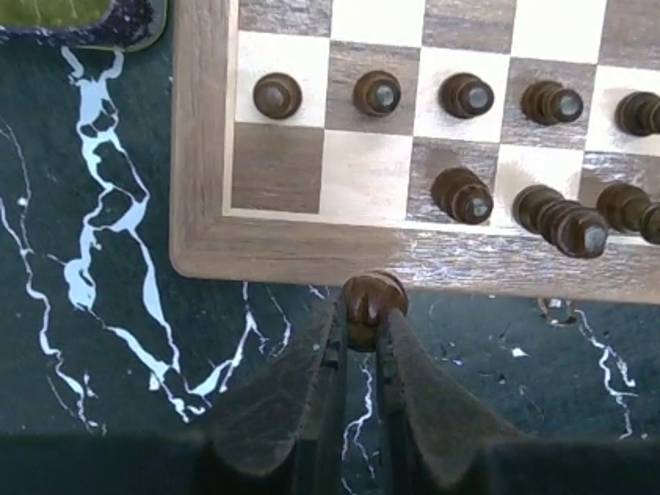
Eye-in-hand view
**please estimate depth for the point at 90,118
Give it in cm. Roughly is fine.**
26 cm

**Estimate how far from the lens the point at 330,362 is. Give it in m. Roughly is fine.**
0.11 m

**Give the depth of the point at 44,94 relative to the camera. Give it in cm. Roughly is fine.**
26 cm

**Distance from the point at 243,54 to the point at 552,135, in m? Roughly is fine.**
0.11 m

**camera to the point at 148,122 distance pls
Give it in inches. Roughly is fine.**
10 in

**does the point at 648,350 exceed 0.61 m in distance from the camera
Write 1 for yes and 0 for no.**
0

